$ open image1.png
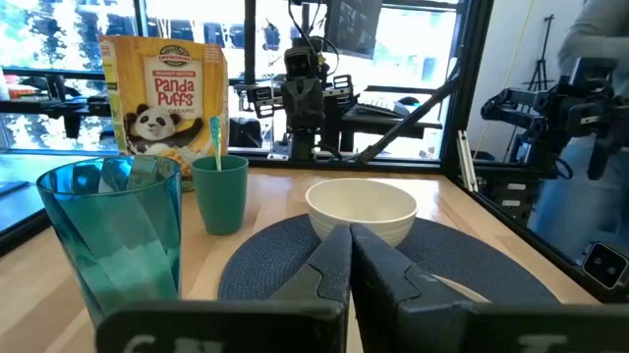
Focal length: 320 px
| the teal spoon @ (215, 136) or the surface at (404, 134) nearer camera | the teal spoon @ (215, 136) |
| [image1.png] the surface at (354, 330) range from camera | 29.5 centimetres |
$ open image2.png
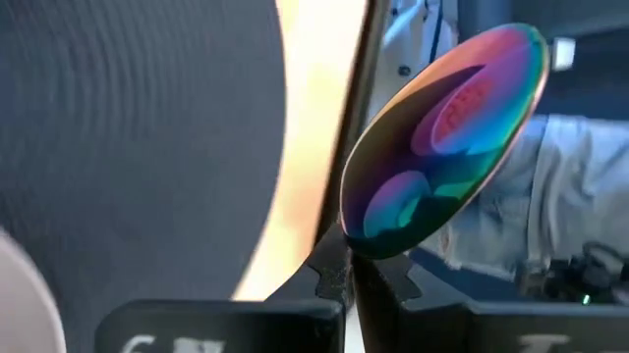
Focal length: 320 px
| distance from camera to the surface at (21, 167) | 11.5 centimetres |
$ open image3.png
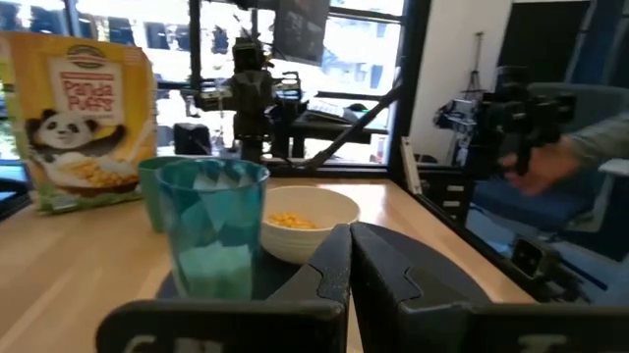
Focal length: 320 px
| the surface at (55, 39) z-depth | 44.2 centimetres |
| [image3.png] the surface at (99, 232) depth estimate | 45.5 centimetres |
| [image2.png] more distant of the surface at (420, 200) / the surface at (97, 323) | the surface at (97, 323) |
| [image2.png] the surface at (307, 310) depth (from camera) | 3.5 centimetres |
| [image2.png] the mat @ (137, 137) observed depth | 14.3 centimetres |
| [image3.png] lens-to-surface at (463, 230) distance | 55.4 centimetres |
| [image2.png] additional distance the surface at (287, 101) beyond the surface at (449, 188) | 13.9 centimetres |
